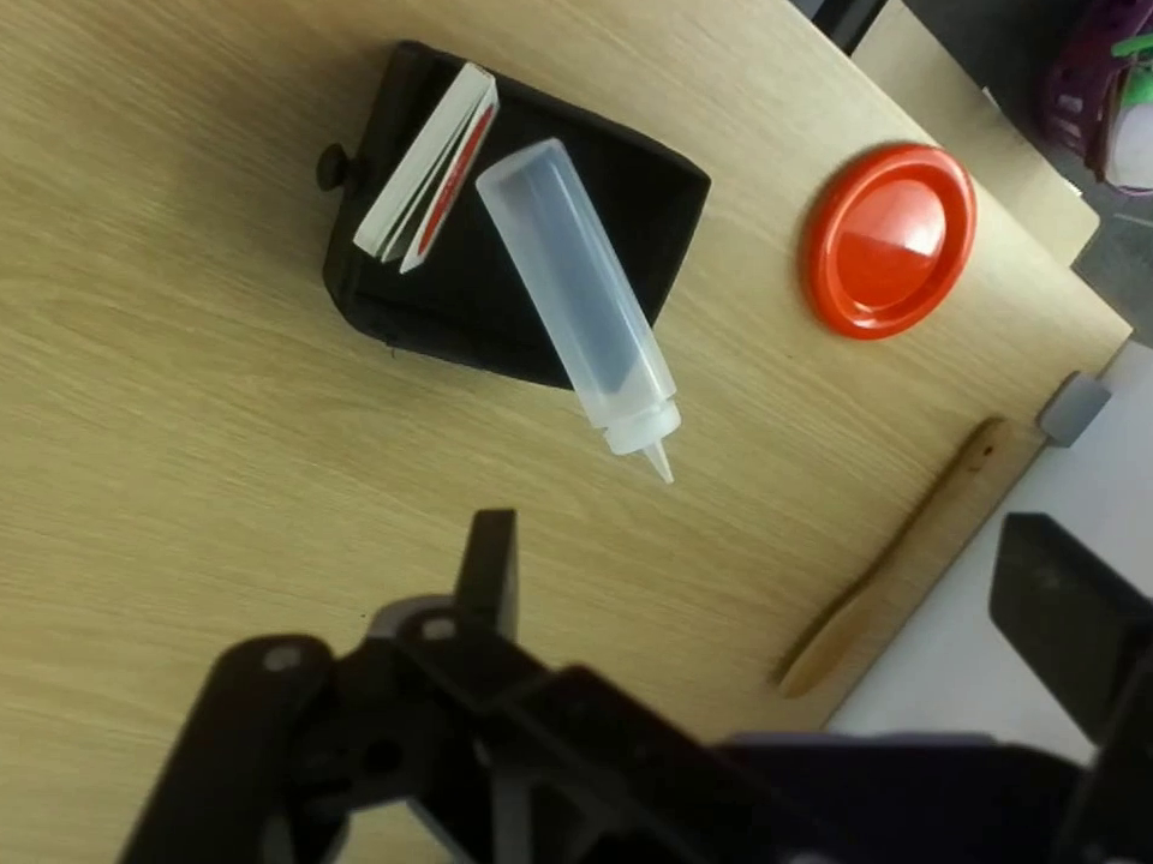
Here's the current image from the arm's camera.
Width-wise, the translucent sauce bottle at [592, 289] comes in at 5.0 cm.
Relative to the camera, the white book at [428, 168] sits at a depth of 37.5 cm.
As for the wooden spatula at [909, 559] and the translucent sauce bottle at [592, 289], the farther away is the wooden spatula.
